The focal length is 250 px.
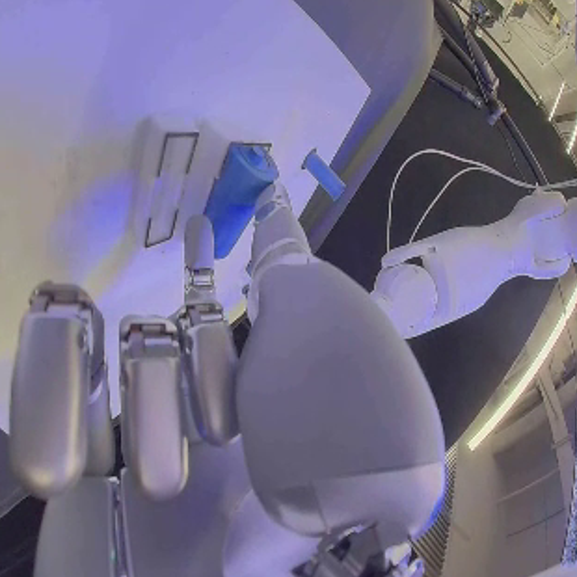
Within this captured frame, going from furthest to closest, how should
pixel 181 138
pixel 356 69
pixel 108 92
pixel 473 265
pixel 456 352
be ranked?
1. pixel 456 352
2. pixel 473 265
3. pixel 356 69
4. pixel 181 138
5. pixel 108 92

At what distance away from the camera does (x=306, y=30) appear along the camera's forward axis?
4.90 inches

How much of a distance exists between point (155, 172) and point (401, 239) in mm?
685

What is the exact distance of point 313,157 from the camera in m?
0.232

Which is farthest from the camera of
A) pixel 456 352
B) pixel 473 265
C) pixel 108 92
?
pixel 456 352

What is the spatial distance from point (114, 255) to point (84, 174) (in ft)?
0.169

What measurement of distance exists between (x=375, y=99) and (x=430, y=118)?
0.389 meters

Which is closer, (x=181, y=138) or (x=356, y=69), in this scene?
(x=181, y=138)

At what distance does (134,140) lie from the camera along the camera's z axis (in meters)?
0.089

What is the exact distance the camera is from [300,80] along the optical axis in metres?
0.154

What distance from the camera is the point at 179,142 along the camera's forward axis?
0.097 meters

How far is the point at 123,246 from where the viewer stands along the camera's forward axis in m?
0.122

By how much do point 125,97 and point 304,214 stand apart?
1.116 ft

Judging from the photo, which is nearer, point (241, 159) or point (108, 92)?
point (108, 92)

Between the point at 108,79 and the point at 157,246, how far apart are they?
97 mm

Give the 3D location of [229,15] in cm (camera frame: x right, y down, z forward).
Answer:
(-2.2, -9.7, 8.4)

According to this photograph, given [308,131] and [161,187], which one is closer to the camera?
[161,187]

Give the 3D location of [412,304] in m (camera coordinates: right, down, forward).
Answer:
(0.172, 0.017, 0.330)

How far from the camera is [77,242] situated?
0.302 feet

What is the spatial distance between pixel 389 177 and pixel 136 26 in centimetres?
68.6

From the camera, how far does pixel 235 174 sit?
12.4 centimetres

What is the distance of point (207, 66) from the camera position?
94mm

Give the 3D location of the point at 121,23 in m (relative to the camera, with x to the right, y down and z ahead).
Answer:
(-0.053, -0.073, 0.053)
